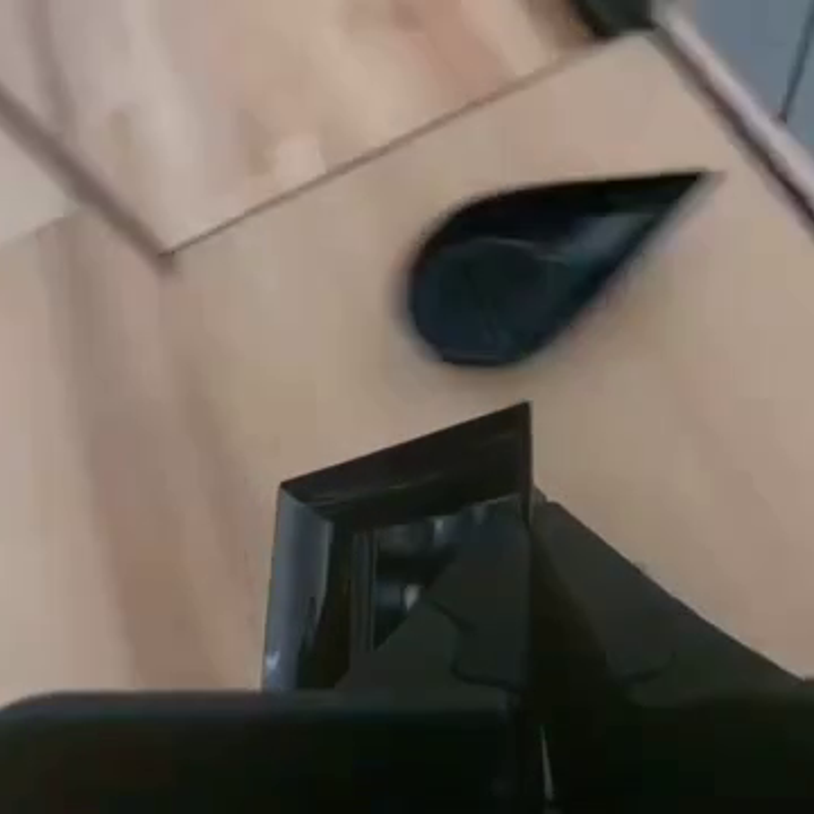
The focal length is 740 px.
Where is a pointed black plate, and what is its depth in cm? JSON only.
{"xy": [530, 249], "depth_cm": 22.5}
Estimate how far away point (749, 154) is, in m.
0.24
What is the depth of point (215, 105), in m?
0.36
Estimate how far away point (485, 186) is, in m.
0.26
